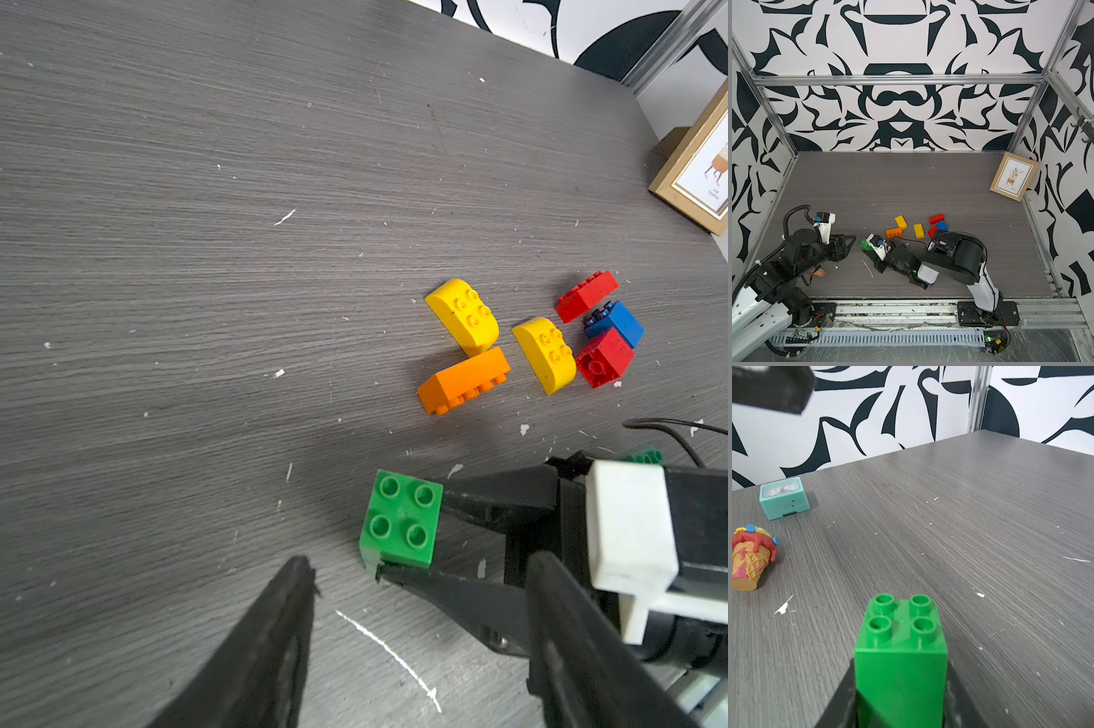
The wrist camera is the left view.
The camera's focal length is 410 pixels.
Q: Quick check: width of the green brick at pixel <401, 527>?
a: 0.05m b: 0.03m c: 0.01m d: 0.02m
A: b
Q: The green brick at pixel <401, 527> is how far from the camera?
a: 1.67m b: 0.79m c: 0.17m d: 0.37m
A: c
